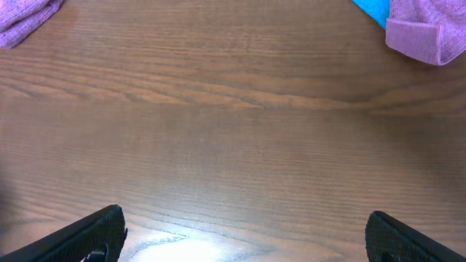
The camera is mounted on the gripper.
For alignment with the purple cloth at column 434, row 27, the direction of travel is right.
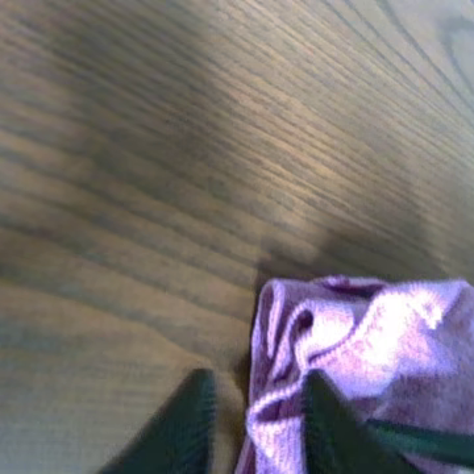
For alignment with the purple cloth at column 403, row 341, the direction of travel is right.
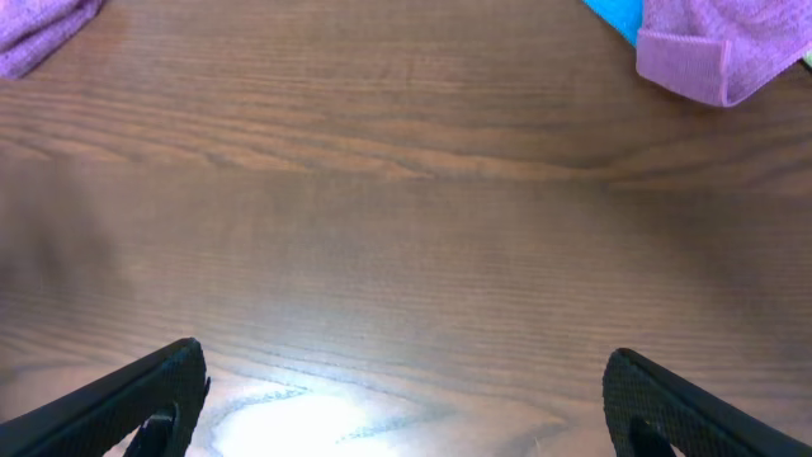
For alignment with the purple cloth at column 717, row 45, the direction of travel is right.
